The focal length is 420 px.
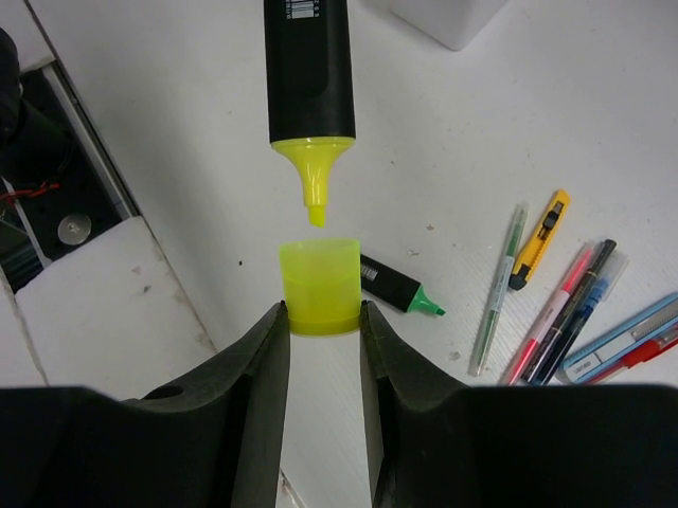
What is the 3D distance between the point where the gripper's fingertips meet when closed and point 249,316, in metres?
0.21

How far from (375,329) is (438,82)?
35.4 centimetres

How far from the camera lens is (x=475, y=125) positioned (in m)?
0.39

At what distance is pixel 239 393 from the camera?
74mm

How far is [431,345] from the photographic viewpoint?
33.6cm

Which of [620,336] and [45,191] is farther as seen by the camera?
[45,191]

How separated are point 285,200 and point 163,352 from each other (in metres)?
0.16

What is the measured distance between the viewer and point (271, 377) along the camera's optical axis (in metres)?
0.10

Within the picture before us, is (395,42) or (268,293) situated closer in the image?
(268,293)

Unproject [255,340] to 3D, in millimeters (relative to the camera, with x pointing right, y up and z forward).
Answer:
(-22, -21, 106)

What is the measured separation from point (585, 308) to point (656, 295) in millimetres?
66

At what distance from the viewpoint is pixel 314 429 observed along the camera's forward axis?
0.32 meters

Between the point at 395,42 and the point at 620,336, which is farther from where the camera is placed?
the point at 395,42

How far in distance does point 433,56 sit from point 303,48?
33.1 centimetres

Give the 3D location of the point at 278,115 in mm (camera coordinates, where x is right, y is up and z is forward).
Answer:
(-19, 43, 127)

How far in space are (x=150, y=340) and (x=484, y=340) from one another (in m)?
0.27

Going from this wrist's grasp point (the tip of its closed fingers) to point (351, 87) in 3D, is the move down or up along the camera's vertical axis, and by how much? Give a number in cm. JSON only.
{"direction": "up", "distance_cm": 7.3}

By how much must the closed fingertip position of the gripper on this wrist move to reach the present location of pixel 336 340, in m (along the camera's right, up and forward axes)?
(0.001, -0.048, 0.191)

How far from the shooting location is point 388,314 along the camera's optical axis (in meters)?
0.34

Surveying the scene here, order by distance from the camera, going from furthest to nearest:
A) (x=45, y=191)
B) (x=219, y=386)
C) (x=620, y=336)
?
(x=45, y=191) > (x=620, y=336) > (x=219, y=386)

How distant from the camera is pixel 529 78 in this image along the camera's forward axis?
0.40 m

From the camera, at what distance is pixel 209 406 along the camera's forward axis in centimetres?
6.1

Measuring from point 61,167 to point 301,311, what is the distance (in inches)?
13.89

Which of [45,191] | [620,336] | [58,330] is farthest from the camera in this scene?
[45,191]

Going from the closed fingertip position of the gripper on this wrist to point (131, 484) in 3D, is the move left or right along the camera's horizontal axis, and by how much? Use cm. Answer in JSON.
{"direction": "left", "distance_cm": 1.6}

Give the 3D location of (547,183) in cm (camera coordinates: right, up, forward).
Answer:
(18.3, 6.5, 36.9)

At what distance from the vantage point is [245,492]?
7.4cm
